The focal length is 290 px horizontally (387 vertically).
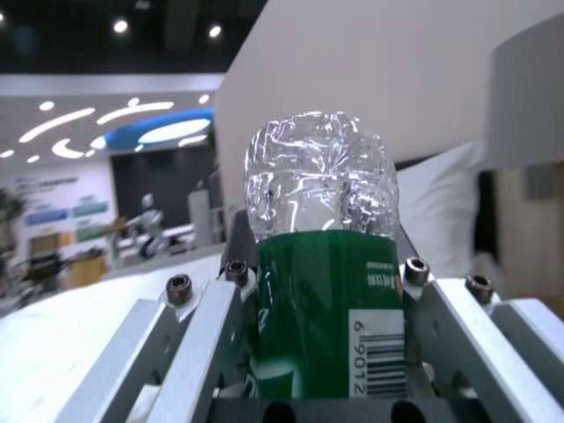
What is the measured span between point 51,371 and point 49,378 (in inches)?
1.60

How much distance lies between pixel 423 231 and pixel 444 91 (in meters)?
0.504

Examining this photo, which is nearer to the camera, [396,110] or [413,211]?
[413,211]

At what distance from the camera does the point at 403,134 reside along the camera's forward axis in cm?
145.6

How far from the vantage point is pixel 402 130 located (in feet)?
4.772

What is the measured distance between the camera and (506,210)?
110.4cm

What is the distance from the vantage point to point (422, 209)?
112.1 cm

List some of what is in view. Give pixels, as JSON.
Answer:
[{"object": "green label", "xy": [328, 312]}]

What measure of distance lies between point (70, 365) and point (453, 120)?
1496 millimetres

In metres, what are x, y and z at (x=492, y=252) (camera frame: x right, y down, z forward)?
(0.801, 0.112, 1.081)

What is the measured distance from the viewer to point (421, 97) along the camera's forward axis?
132.5 cm

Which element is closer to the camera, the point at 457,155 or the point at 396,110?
the point at 457,155

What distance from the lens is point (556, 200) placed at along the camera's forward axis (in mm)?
964

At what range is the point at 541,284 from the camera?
102.3 cm

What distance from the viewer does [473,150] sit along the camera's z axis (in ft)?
3.659

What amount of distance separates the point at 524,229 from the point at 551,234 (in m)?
0.080

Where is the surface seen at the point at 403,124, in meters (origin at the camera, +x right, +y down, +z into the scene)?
(0.611, -0.339, 1.440)
